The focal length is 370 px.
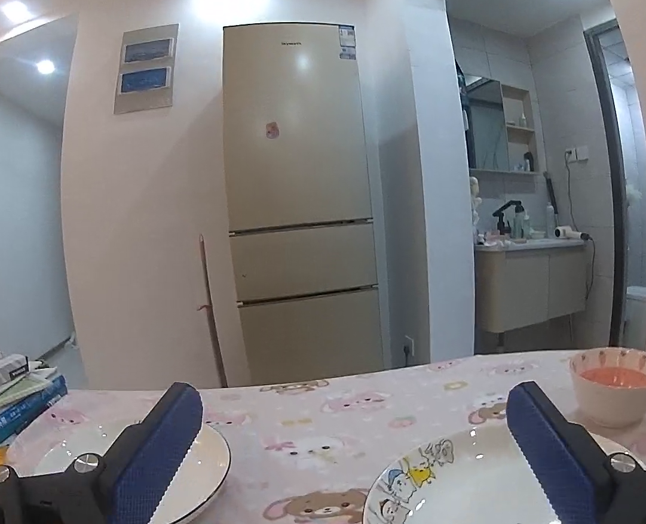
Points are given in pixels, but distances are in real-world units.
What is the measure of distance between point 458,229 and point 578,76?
4.762ft

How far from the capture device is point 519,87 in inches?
78.70

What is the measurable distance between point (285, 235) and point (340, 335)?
0.418 metres

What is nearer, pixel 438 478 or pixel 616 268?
pixel 438 478

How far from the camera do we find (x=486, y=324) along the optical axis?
165.1 centimetres

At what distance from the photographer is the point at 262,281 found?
1.279 metres

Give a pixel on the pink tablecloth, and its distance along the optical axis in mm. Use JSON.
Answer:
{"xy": [296, 437], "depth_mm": 367}

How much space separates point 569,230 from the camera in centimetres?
179.3

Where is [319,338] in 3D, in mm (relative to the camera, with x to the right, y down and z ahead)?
(-15, 278, 1327)

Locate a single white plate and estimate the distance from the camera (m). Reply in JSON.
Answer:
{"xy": [204, 464], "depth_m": 0.310}

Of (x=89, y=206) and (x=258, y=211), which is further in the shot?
(x=89, y=206)

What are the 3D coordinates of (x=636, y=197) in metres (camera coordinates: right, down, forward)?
(2.777, -0.629, 2.357)

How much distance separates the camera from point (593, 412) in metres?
0.273

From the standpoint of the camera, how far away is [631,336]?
1.831 meters

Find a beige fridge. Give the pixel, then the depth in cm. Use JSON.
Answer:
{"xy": [296, 204], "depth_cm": 128.6}

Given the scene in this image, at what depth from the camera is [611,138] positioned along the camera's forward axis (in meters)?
1.569

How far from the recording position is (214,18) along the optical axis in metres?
1.618

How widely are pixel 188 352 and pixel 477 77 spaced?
2295mm

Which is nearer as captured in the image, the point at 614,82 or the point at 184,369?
the point at 184,369

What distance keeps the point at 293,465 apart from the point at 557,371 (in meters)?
0.386
